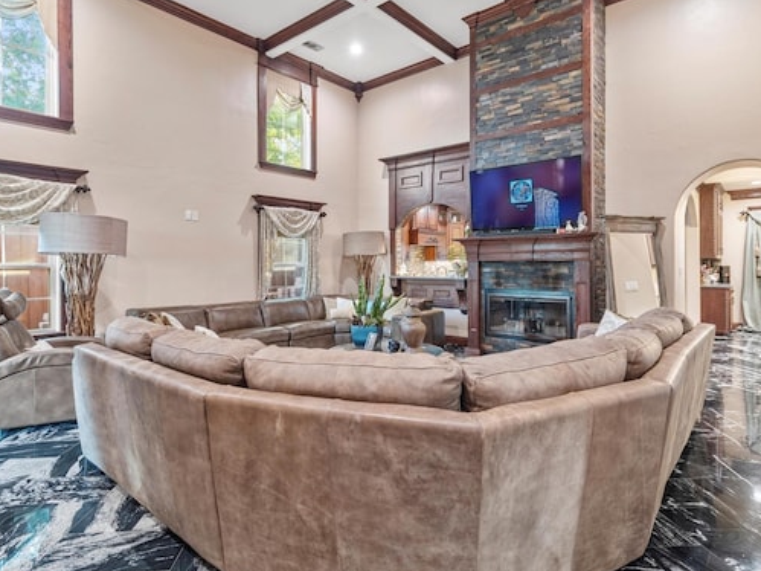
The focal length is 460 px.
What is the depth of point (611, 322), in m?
3.086
